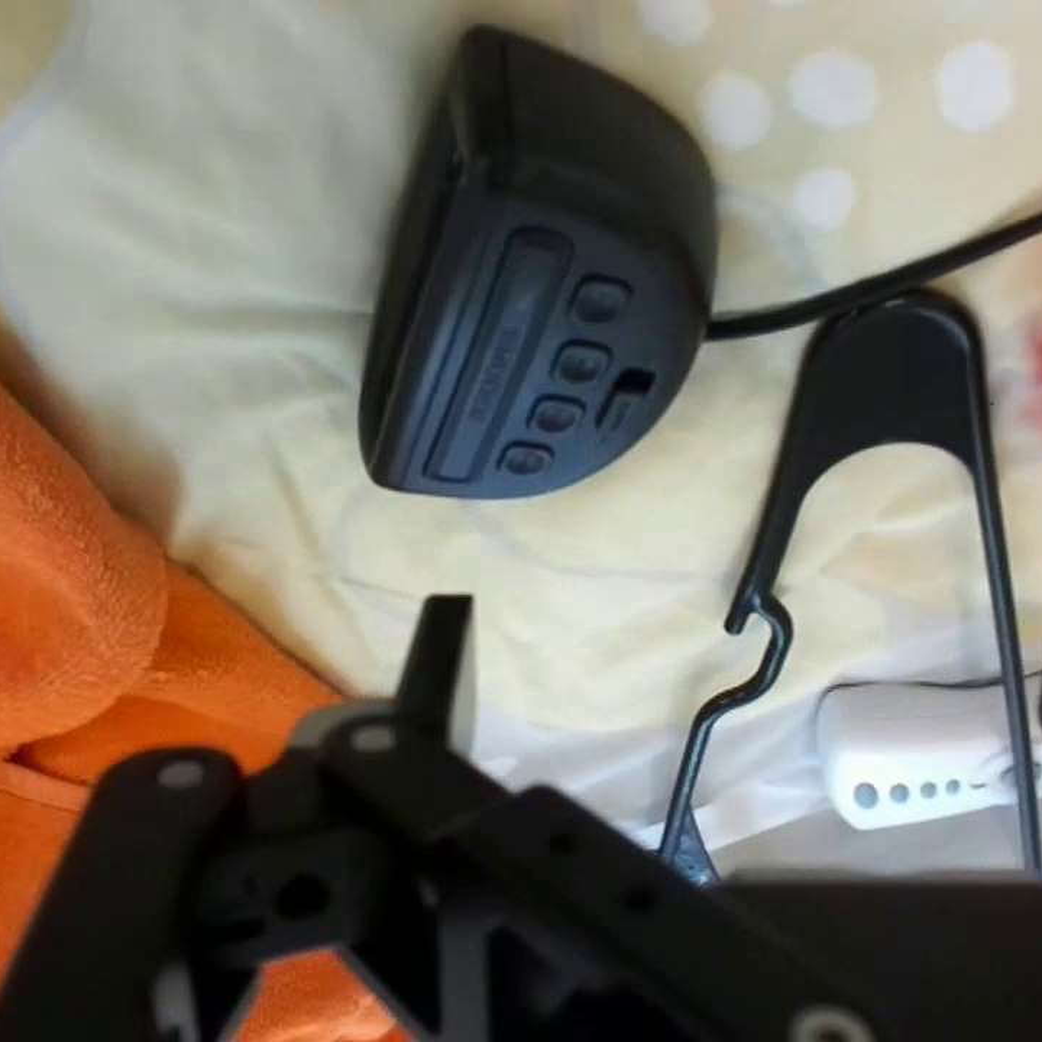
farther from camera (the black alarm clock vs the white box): The white box
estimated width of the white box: 0.06 m
